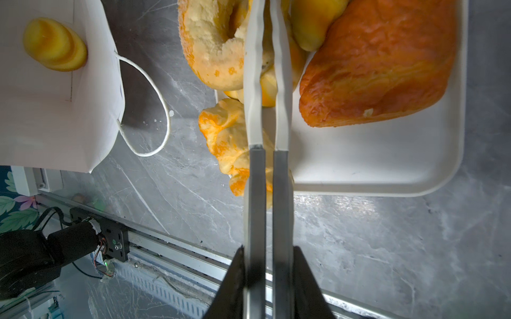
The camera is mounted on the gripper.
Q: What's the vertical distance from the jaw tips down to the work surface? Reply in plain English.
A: The tips are 11.7 centimetres up.
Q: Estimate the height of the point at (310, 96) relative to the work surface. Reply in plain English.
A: Its height is 3.4 centimetres.
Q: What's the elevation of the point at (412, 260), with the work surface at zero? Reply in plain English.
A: It's 0.0 centimetres up.
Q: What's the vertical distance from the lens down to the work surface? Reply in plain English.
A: The camera is at 19.5 centimetres.
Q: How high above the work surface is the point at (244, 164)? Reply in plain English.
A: It's 6.5 centimetres up.
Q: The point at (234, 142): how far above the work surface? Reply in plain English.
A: It's 6.3 centimetres up.
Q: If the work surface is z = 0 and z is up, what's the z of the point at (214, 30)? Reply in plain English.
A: It's 8.3 centimetres up.
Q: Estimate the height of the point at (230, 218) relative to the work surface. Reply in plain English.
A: It's 0.0 centimetres up.
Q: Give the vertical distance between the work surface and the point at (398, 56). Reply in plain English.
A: It's 4.9 centimetres up.
